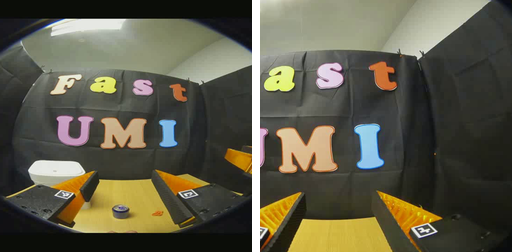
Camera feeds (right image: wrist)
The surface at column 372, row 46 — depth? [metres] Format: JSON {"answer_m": 2.313}
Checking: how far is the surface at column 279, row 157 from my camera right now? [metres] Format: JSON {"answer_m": 0.676}
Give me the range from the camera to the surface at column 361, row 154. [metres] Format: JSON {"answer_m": 0.828}
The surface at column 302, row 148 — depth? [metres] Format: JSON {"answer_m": 0.735}
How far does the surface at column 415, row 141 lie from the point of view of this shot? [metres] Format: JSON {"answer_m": 0.966}
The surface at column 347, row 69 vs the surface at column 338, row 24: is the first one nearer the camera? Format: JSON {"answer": true}
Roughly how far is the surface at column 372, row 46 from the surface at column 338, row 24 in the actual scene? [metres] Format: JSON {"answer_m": 0.759}
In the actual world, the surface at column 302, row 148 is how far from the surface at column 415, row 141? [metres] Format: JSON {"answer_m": 0.685}
